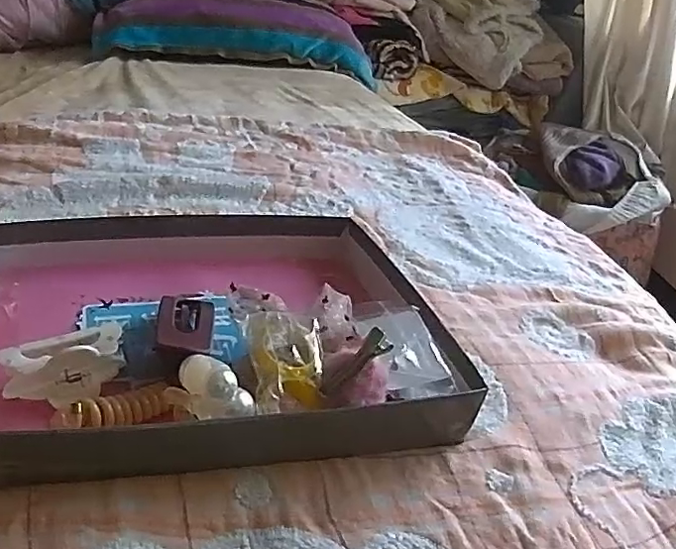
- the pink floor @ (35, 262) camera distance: 16.6 inches
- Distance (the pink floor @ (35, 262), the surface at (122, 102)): 21.1 inches
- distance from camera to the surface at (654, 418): 16.9 inches
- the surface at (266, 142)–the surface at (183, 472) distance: 22.8 inches
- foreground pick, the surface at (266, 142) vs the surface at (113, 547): the surface at (113, 547)
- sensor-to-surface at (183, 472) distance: 11.3 inches
